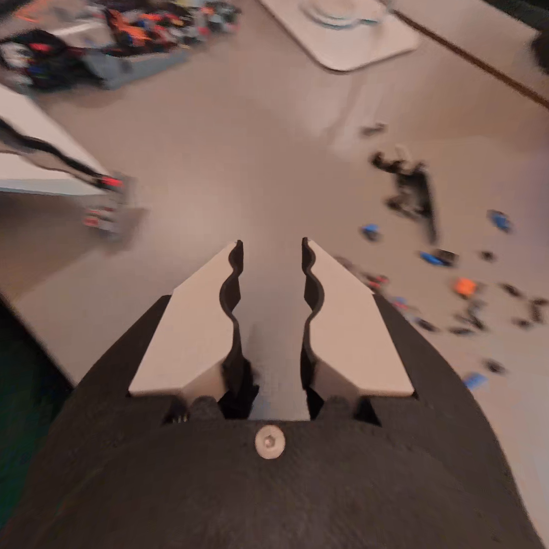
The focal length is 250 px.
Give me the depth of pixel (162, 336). about 7.6 centimeters
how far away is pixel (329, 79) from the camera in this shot about 30.7 centimeters
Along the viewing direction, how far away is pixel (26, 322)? about 18.0 centimeters
